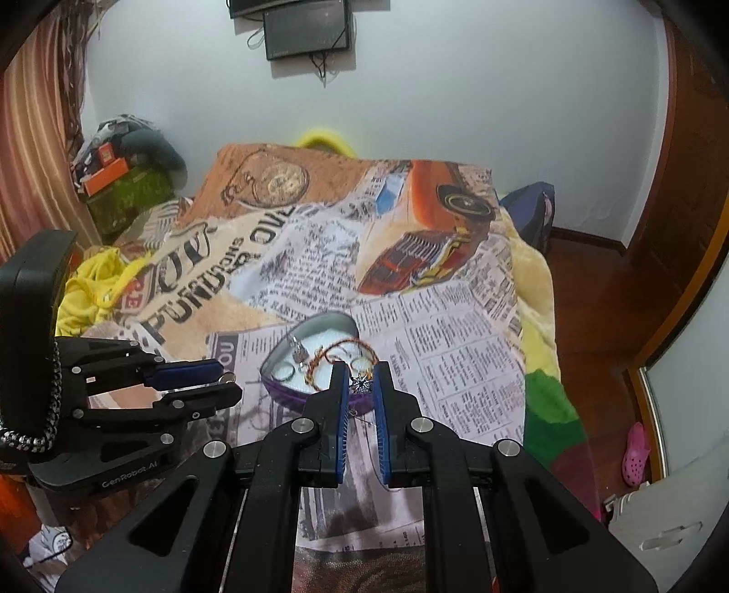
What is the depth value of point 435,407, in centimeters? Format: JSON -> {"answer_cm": 22}
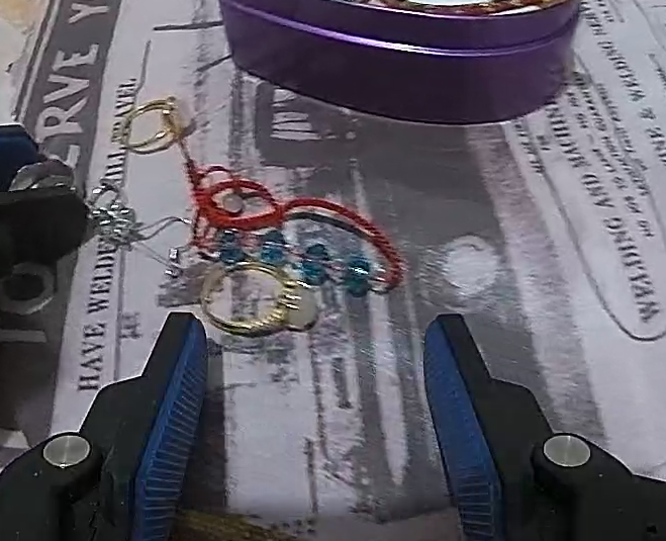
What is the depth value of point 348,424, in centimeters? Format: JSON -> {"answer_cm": 12}
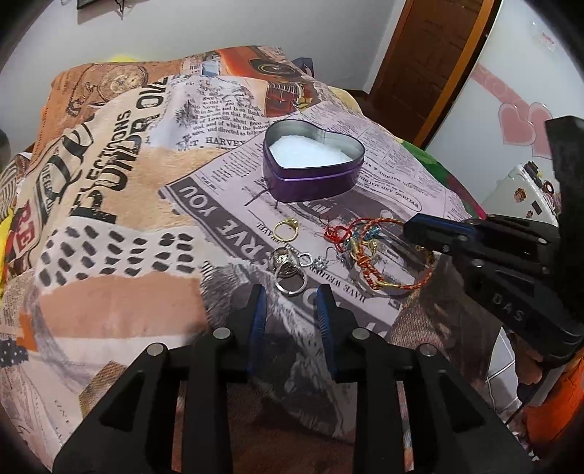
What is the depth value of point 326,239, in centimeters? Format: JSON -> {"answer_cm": 17}
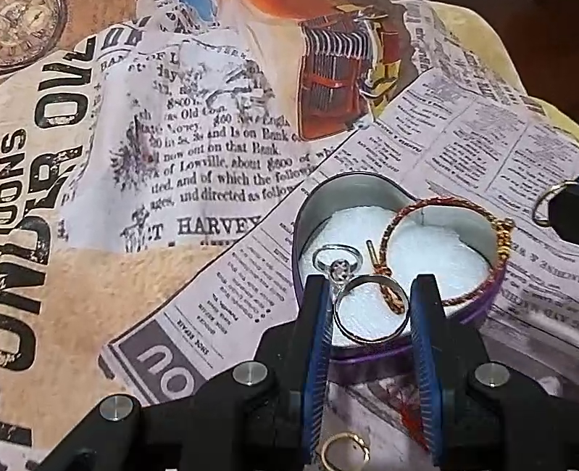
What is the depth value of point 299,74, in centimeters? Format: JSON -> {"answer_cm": 30}
